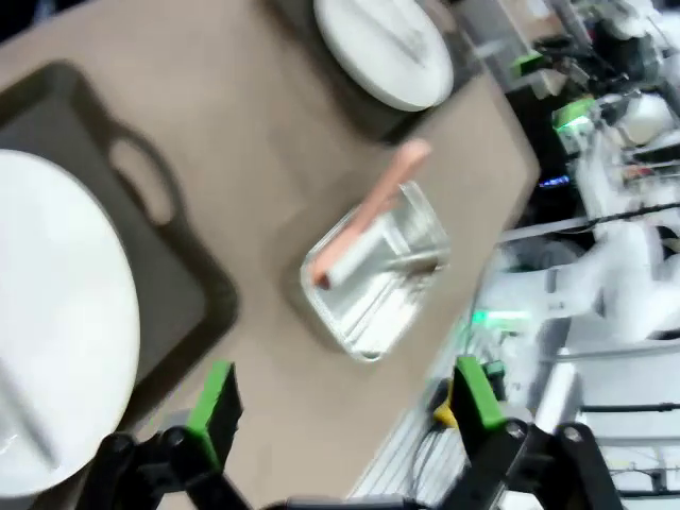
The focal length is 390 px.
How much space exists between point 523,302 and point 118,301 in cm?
77.0

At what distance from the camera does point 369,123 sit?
48.0cm

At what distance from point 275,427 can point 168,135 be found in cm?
29.4

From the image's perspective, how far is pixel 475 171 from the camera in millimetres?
629

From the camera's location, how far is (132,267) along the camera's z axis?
28.8cm

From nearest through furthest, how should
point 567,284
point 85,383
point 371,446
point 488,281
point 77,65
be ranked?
1. point 85,383
2. point 77,65
3. point 371,446
4. point 567,284
5. point 488,281

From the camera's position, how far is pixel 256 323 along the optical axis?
352 mm

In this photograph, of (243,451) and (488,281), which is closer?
(243,451)

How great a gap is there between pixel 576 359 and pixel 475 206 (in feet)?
2.341

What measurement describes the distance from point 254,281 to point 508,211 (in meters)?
0.534

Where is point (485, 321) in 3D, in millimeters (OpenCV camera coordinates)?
(330, 137, 828)

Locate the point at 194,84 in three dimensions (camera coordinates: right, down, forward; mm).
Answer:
(-145, -177, 341)

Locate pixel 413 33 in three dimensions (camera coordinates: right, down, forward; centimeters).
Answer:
(12.2, -37.4, 55.0)

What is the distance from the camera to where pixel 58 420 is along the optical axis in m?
0.217

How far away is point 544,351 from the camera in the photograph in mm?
1054

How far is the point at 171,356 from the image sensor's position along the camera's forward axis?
0.973 feet

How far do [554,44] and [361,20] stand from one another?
0.887ft

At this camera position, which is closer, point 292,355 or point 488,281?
point 292,355

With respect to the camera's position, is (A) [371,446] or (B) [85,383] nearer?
(B) [85,383]

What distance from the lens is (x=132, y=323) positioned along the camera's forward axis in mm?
261

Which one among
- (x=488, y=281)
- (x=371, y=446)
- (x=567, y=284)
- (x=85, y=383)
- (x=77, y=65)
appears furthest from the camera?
(x=488, y=281)

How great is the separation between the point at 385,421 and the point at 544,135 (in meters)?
1.560

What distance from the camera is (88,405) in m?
0.232
